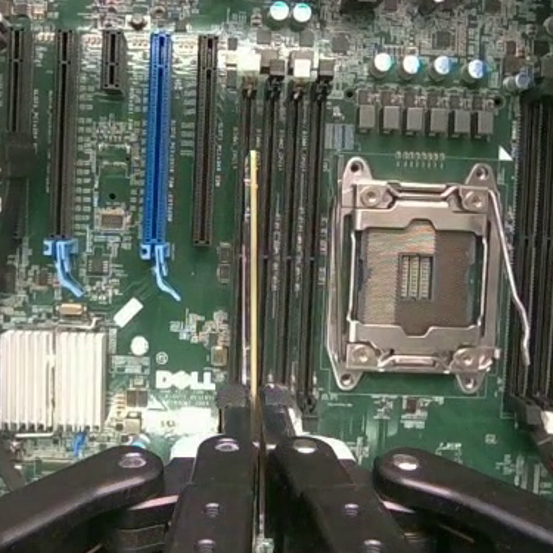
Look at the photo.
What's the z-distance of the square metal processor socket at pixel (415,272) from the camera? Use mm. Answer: 256 mm
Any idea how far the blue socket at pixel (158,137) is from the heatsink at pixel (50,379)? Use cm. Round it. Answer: 11 cm
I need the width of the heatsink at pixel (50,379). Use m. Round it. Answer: 0.05 m
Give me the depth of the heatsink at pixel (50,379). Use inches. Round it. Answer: 10 in
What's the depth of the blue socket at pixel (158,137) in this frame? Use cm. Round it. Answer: 25 cm
